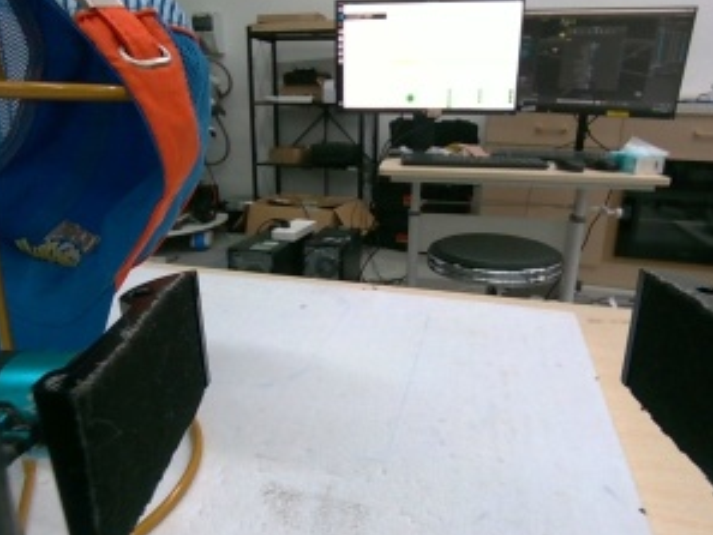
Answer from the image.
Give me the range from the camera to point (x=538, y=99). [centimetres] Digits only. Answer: 178.3
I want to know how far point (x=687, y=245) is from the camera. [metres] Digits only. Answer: 2.407
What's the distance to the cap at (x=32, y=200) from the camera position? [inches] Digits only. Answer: 11.5
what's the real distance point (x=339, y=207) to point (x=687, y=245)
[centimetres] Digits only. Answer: 170.8
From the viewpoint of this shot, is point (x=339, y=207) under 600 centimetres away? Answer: yep
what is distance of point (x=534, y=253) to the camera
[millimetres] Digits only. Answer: 1240
